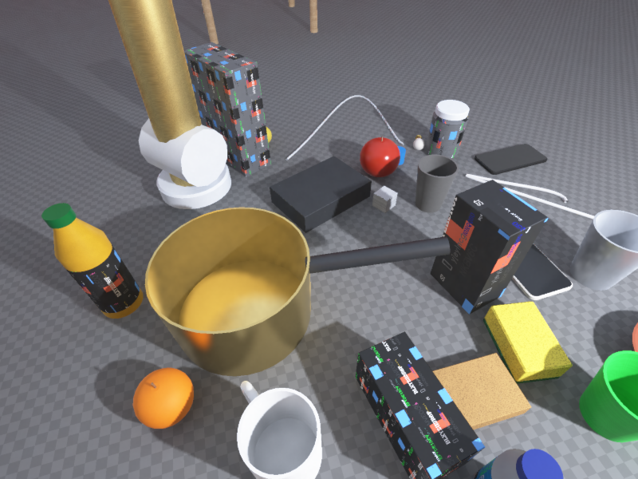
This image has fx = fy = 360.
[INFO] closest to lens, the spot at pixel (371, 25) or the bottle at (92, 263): bottle at (92, 263)
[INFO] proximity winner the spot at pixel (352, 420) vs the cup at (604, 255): spot at pixel (352, 420)
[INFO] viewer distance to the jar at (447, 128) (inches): 28.5
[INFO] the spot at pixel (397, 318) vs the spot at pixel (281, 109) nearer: spot at pixel (397, 318)
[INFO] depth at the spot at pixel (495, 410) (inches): 15.9
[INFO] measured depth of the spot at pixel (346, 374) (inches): 18.1
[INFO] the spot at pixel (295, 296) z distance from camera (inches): 16.1
